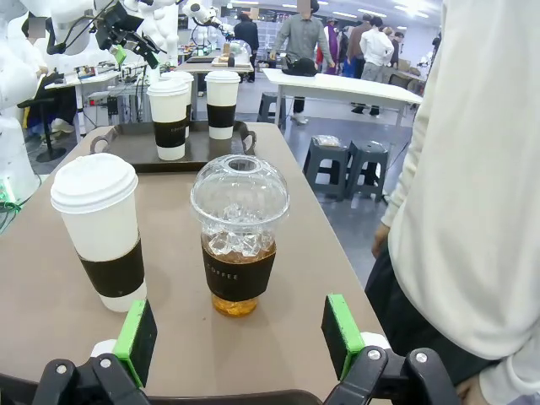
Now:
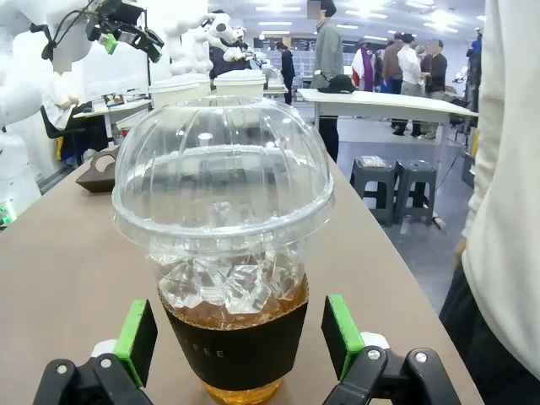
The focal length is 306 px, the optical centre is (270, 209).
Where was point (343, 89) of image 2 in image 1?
[306, 72]
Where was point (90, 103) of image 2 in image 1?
[63, 74]
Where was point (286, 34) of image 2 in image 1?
[254, 4]
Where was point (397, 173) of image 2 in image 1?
[351, 152]
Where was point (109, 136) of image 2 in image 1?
[79, 107]
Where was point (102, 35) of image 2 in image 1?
[112, 46]
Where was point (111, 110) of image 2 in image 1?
[83, 82]
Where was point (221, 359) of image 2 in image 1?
[235, 280]
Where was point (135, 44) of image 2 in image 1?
[136, 50]
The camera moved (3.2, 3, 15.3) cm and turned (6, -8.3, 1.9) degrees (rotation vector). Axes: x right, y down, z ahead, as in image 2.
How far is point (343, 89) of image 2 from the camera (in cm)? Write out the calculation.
Same point in image 1: (306, 72)
Lens distortion: too large to triangulate
Estimated depth ≈ 179.7 cm
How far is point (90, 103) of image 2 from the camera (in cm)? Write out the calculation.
Same point in image 1: (63, 74)
Lens distortion: too large to triangulate
Estimated depth ≈ 188.2 cm
